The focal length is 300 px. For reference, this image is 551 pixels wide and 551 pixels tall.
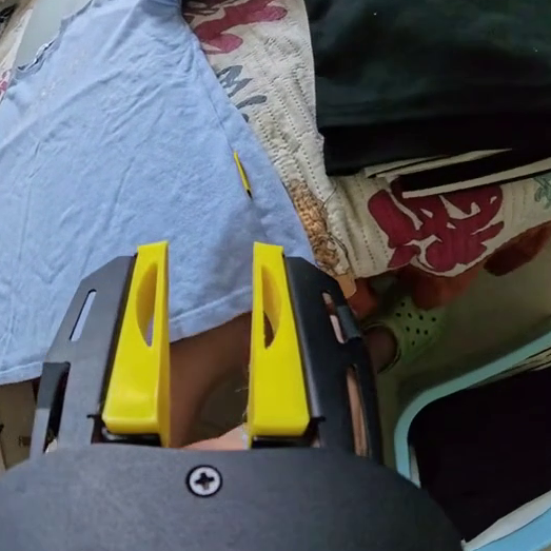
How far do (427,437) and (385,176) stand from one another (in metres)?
0.385

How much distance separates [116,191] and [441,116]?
0.334 meters

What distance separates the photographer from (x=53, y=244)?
32.3cm

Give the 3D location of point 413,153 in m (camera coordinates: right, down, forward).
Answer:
(0.110, -0.090, 0.209)

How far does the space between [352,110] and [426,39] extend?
0.087 metres

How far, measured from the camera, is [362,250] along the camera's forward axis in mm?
276

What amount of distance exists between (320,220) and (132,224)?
19.7 cm

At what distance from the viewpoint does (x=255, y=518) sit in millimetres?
42

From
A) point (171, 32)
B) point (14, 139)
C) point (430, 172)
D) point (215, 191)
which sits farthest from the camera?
point (14, 139)

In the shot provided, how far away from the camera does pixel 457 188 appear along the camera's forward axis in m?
0.224

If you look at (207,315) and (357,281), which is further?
(357,281)

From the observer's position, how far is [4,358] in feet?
1.087

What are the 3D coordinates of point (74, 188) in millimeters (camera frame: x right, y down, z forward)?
(-267, -117, 325)

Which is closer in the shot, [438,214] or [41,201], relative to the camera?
[438,214]

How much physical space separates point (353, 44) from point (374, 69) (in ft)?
0.111

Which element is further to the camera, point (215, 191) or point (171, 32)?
point (171, 32)

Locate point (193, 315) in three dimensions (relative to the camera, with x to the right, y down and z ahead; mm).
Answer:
(-74, 37, 264)

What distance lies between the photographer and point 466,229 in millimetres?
261

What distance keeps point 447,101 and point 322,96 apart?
0.364 feet

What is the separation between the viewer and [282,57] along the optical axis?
29.2 cm

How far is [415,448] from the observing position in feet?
1.300

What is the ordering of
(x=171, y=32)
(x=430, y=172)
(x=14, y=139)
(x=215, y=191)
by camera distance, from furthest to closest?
(x=14, y=139) > (x=171, y=32) > (x=215, y=191) > (x=430, y=172)

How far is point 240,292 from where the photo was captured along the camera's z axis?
10.57 inches
